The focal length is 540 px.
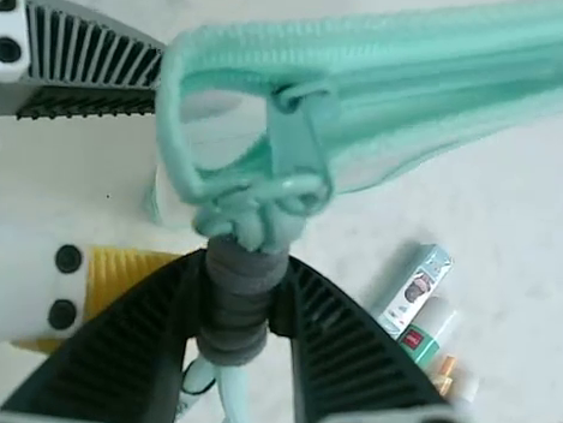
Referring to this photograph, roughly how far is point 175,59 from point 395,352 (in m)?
0.064

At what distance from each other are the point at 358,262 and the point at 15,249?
239 mm

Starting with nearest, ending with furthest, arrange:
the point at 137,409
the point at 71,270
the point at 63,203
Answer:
the point at 137,409 → the point at 71,270 → the point at 63,203

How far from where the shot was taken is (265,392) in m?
0.308

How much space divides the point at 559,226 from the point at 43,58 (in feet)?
1.119

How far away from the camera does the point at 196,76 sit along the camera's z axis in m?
0.091

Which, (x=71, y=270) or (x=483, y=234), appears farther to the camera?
(x=483, y=234)

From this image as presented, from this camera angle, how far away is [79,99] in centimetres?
14.3

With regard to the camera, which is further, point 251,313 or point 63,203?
point 63,203

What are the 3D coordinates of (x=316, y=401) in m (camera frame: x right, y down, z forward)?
(0.005, 0.030, 0.088)

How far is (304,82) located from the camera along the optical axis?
0.094 meters

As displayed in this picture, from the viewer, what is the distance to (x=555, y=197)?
370mm

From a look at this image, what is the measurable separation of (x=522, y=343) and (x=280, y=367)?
15.4 centimetres

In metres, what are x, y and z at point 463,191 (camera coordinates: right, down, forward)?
(0.114, -0.013, 0.352)

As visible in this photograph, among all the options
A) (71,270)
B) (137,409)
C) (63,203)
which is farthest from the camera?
(63,203)

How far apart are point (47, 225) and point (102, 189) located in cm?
3.4

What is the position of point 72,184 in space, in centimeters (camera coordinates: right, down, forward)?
(-11.2, -1.4, 28.5)

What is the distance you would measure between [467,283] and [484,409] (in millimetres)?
74

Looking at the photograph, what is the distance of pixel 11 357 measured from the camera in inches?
10.82

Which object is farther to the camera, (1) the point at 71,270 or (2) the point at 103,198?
(2) the point at 103,198

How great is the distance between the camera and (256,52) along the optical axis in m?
0.089

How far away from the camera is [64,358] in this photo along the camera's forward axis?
3.65 inches

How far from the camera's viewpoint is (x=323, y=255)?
322 mm
